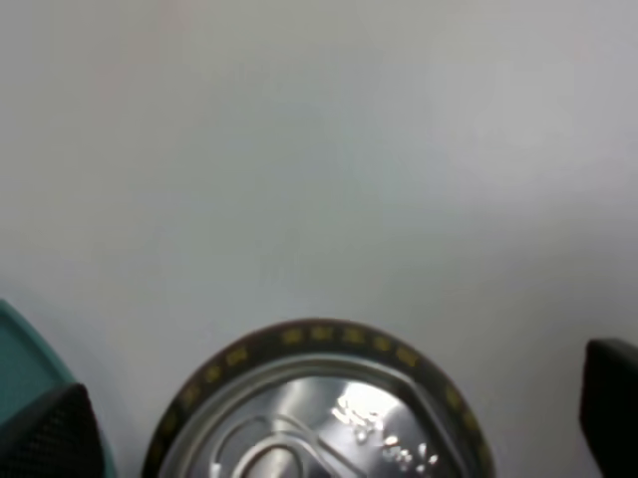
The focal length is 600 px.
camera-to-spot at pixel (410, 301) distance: 19.1 cm.
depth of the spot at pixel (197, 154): 19.9 cm.
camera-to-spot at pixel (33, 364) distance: 18.6 cm.
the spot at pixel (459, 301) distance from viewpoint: 19.2 cm.
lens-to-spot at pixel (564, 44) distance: 20.5 cm.
